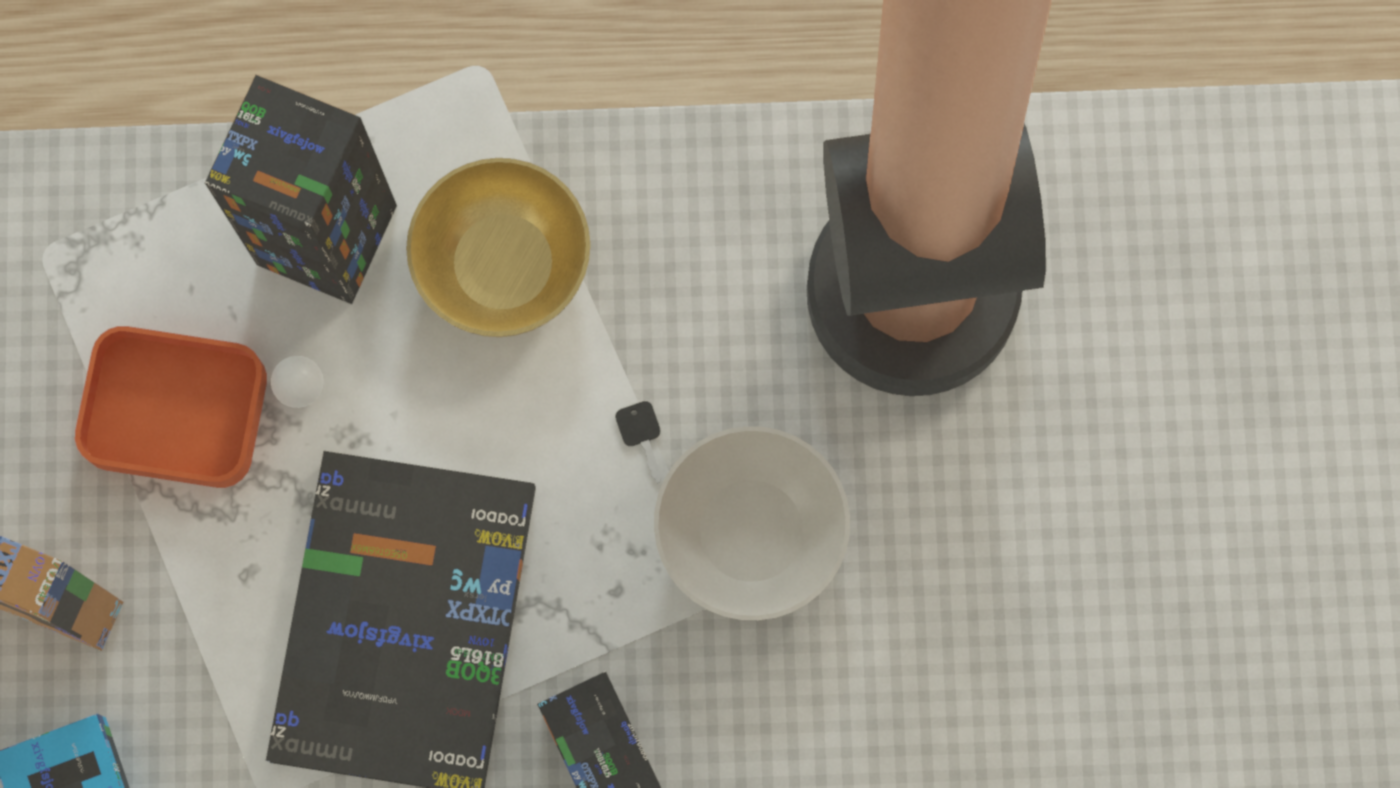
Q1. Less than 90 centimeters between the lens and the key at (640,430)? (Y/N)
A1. N

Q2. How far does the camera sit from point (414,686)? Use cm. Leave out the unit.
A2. 184

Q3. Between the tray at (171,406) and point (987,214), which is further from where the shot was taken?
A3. tray at (171,406)

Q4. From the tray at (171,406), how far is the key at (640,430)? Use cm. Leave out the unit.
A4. 31

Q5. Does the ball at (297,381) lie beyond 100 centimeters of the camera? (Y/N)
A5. Y

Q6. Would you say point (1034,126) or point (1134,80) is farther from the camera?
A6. point (1134,80)

